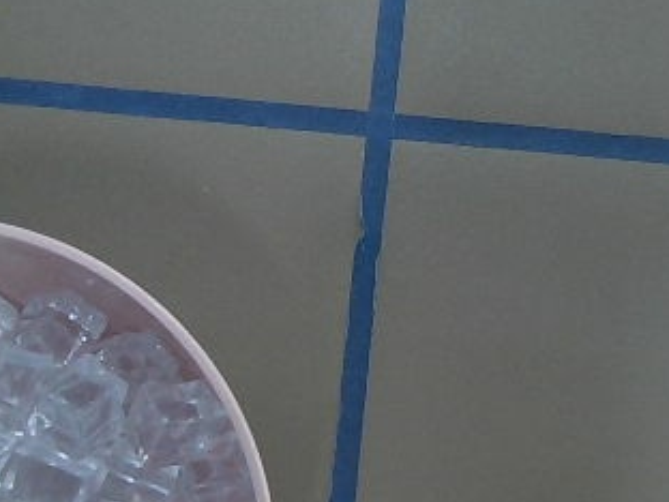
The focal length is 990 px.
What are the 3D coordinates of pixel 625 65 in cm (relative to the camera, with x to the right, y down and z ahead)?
(11.4, -7.3, 38.4)

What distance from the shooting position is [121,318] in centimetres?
33.4

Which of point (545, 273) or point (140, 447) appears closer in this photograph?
point (140, 447)

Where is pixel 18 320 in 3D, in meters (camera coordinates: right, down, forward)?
(-0.104, 0.024, 0.344)

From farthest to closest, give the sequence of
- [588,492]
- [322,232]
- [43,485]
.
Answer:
1. [322,232]
2. [588,492]
3. [43,485]

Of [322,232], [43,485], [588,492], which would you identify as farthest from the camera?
[322,232]

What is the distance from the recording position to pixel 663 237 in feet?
1.224

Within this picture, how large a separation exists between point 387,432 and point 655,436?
0.336 ft

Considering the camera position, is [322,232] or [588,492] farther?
[322,232]

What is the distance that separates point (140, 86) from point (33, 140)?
0.151 feet

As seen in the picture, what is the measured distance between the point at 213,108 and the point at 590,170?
148 mm

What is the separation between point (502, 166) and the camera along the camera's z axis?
1.259ft

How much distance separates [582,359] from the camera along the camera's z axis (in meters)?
0.370

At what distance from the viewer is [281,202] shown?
1.283ft

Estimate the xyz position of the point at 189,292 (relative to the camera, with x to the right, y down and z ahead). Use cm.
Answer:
(-5.5, 1.6, 39.0)

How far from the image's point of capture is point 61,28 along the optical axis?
41.0cm

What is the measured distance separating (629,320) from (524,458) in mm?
67

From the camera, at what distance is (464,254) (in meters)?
0.381

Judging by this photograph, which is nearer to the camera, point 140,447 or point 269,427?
point 140,447

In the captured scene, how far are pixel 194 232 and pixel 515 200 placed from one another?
0.125m

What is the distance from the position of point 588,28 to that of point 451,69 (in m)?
0.056

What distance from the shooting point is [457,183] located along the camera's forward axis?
38.5 centimetres

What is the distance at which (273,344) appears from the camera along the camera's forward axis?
1.257 feet
